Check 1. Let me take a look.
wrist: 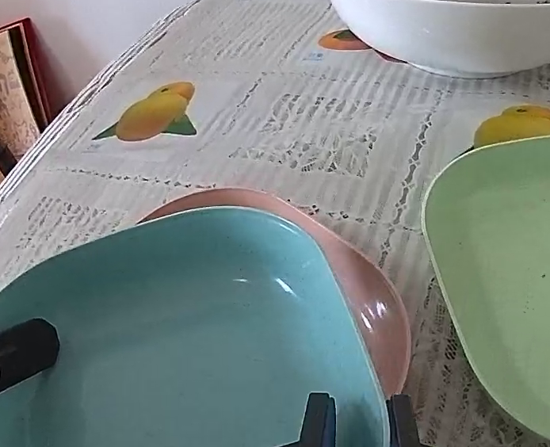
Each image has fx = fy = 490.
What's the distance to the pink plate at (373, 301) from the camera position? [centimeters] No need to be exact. 17 cm
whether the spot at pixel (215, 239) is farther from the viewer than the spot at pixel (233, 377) Yes
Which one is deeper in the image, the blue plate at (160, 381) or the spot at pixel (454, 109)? The spot at pixel (454, 109)
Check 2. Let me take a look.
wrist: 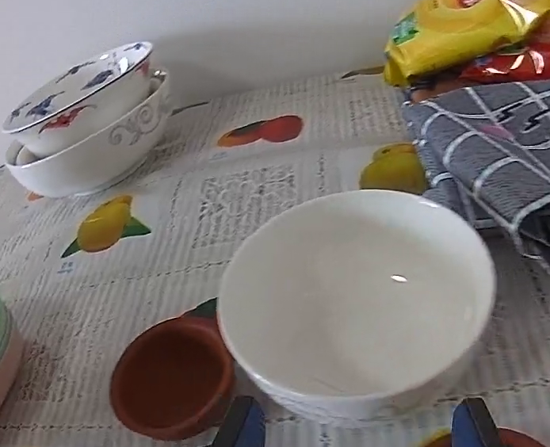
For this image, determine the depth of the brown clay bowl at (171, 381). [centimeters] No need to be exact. 25 cm
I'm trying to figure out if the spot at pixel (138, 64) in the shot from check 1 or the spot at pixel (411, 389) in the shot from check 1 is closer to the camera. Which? The spot at pixel (411, 389) in the shot from check 1
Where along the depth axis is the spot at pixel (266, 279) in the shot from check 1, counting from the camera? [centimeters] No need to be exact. 17 cm
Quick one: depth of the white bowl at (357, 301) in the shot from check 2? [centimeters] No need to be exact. 25 cm
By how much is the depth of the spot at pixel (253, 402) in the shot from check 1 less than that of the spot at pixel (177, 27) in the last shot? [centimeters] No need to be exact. 40 cm
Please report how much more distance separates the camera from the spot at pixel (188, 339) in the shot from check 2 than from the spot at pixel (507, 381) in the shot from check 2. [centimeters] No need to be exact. 5 cm
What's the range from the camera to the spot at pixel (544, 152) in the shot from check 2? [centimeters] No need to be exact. 29 cm
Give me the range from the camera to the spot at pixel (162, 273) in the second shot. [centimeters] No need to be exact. 35 cm
